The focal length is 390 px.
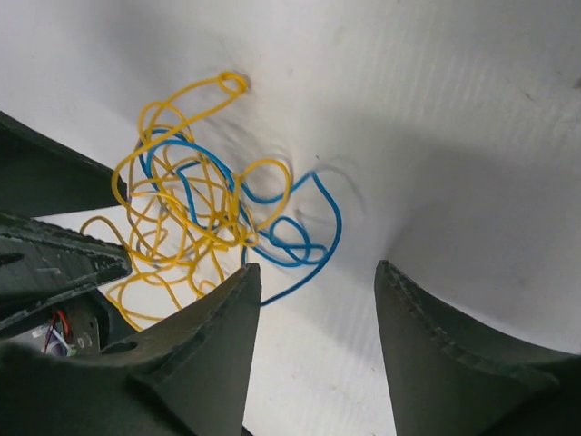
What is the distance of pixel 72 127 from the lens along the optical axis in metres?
0.286

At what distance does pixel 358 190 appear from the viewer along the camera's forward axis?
0.150m

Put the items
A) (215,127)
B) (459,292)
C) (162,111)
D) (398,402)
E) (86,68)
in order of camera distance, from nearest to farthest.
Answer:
(398,402), (459,292), (215,127), (162,111), (86,68)

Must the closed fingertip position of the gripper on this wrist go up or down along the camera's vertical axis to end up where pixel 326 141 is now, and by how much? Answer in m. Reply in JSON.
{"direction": "up", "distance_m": 0.049}

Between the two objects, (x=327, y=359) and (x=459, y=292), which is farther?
(x=327, y=359)

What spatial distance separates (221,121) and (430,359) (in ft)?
0.486

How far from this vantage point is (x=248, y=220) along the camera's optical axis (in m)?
0.192

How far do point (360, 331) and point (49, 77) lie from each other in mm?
275

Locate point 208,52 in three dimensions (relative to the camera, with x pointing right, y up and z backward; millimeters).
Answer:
(-37, 75, -181)

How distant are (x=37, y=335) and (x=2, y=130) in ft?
0.981

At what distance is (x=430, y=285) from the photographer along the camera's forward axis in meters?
0.140

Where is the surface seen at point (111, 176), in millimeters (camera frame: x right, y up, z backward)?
(-81, 19, -185)

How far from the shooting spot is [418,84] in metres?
0.125

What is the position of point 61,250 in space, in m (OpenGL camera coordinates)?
(-0.077, -0.011, -0.138)

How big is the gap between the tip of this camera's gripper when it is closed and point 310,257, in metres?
0.025

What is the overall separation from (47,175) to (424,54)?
159mm

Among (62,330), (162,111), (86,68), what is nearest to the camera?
(162,111)

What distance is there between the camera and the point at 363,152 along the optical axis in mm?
144

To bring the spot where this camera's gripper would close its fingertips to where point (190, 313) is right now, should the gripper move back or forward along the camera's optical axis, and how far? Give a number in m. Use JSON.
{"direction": "back", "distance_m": 0.053}

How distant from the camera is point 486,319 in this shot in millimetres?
130

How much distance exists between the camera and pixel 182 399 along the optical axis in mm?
66

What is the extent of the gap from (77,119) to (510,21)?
10.58 inches

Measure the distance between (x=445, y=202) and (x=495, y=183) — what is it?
0.017m

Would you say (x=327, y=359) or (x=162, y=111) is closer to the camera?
(x=327, y=359)

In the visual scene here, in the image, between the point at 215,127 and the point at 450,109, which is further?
the point at 215,127

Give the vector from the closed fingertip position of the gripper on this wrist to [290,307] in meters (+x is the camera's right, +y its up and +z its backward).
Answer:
(-0.010, -0.024, -0.042)

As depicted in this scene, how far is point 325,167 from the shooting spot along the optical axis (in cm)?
15.7
